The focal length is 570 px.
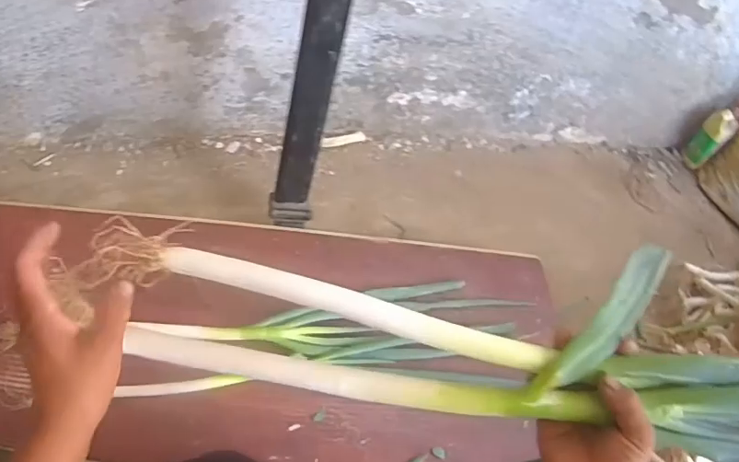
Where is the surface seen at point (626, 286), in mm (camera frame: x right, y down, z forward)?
(197, 39, 398)

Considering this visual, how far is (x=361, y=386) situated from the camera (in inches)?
14.58

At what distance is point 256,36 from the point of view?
965mm

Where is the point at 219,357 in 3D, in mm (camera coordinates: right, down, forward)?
(-107, 91, 390)

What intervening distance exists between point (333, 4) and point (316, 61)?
91 mm

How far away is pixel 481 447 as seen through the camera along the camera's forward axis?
0.783m

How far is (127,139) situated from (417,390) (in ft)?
3.011

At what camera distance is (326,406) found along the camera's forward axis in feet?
2.409

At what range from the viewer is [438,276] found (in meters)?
0.918

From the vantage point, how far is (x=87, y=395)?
304mm

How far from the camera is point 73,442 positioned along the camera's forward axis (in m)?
0.297

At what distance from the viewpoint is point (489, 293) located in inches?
36.38

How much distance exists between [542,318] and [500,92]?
0.533 m

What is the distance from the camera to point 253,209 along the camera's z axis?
3.349ft

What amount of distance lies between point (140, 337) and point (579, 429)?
13.26 inches

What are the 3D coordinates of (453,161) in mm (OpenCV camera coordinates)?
(196, -160, 1297)

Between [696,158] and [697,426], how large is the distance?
1345 millimetres

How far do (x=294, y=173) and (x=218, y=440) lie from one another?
0.425m
